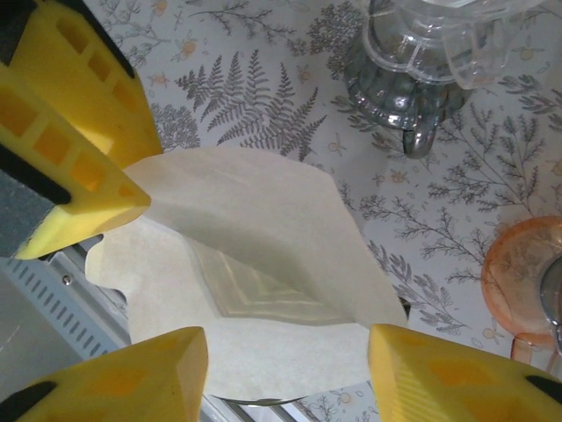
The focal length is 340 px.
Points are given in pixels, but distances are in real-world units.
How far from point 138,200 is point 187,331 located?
1.97 inches

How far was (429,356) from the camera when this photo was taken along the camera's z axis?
0.234 ft

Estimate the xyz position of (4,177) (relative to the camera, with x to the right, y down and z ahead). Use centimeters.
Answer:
(-6.3, -0.8, 7.7)

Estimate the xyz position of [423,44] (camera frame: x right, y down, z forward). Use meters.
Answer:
(0.085, -0.101, 0.206)

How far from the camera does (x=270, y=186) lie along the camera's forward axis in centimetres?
12.7

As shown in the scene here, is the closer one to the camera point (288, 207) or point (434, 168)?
point (288, 207)

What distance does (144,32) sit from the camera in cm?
35.9

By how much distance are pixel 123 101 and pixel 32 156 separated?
2.14 inches

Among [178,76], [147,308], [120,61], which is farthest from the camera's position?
[178,76]

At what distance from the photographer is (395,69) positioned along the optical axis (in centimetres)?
21.3

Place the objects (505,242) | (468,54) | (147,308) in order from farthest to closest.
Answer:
(505,242)
(468,54)
(147,308)

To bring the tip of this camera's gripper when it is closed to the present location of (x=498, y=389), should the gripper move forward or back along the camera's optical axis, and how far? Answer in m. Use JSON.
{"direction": "back", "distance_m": 0.034}

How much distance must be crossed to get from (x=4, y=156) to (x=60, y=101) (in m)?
0.048

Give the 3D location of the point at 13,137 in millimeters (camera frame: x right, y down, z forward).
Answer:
(-64, -17, 80)

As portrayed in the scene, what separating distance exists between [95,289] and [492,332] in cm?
38.4

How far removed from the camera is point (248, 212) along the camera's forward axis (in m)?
0.126

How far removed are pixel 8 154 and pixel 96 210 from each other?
0.082 feet

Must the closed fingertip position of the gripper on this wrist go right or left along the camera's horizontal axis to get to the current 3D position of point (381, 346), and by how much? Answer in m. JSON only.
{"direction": "right", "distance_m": 0.023}

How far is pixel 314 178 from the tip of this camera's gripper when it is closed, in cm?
5.9

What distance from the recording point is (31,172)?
0.082 meters

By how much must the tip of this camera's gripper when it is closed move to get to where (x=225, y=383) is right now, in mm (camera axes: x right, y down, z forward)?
(-27, 42, 59)

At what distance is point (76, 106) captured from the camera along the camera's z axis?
0.385 feet

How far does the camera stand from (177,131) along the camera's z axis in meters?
0.348

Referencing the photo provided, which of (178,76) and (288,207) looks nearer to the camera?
(288,207)

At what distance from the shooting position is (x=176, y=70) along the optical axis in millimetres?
350

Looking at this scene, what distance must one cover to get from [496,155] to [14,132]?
1.063ft

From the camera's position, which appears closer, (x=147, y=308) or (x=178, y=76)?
(x=147, y=308)
